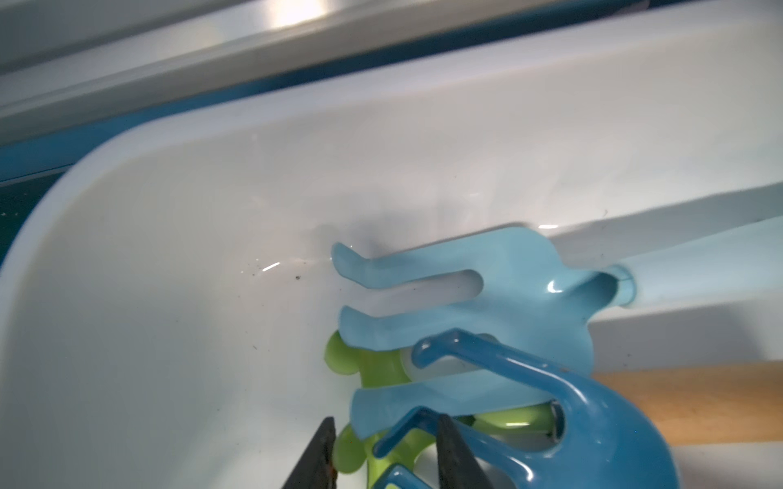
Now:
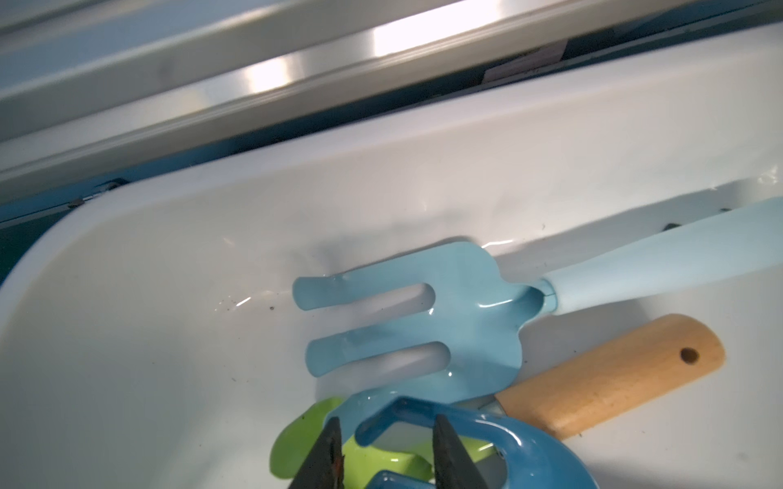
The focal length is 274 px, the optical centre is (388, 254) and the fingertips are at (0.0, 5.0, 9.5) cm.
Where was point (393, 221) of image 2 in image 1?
[438, 199]
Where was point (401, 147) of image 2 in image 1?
[457, 94]
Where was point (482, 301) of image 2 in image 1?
[542, 287]
